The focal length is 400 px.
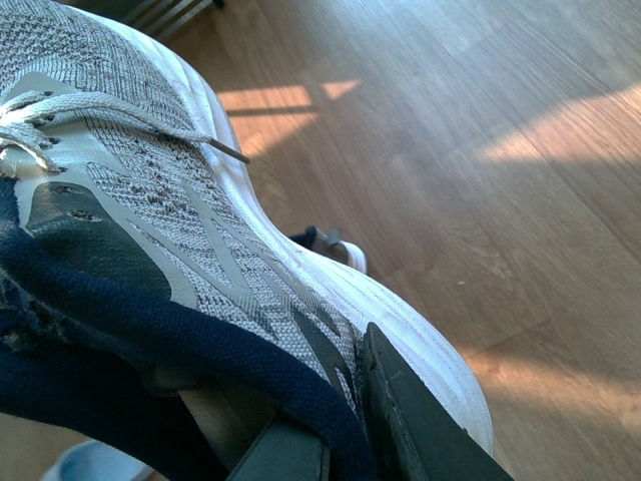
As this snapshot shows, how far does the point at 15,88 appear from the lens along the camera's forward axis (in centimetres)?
12.0

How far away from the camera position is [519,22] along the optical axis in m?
0.583

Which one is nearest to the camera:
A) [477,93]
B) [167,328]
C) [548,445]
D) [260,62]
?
[167,328]

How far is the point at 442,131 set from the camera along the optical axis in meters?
0.574

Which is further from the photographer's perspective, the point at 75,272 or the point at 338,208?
the point at 338,208

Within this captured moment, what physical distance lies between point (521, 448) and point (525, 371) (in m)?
0.086

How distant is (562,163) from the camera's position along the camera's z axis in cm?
50.0

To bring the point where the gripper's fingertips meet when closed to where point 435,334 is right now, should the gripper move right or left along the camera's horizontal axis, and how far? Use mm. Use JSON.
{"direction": "right", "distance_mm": 31}

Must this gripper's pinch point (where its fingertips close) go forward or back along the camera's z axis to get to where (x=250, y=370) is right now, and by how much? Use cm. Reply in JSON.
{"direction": "back", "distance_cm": 3.8}

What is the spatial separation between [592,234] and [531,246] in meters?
0.067

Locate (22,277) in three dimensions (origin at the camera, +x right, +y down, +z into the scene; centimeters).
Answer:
(-5.0, 0.5, 6.6)

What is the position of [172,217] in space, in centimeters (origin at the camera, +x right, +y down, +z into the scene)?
(-3.6, -0.7, 9.6)

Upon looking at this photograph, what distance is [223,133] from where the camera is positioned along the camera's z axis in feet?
0.549

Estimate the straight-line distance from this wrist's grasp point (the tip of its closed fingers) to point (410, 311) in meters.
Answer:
0.048

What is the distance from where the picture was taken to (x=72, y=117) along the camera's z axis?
0.362ft

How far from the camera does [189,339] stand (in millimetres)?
63

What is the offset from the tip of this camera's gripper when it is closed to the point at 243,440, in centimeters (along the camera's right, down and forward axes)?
(-2.3, 1.6, -2.3)

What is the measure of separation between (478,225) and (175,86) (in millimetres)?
446

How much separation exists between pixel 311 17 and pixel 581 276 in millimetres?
665

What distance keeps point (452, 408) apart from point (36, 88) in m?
0.156

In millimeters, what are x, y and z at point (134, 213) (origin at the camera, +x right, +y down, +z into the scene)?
(-42, -7, 90)

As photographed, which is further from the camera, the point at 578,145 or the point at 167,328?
the point at 578,145

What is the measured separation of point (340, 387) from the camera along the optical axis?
73 mm

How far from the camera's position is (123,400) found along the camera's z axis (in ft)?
0.295

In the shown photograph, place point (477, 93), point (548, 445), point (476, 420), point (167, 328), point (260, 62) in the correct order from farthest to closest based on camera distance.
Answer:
point (260, 62) > point (477, 93) > point (548, 445) > point (476, 420) > point (167, 328)

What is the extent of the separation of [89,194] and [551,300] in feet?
1.677
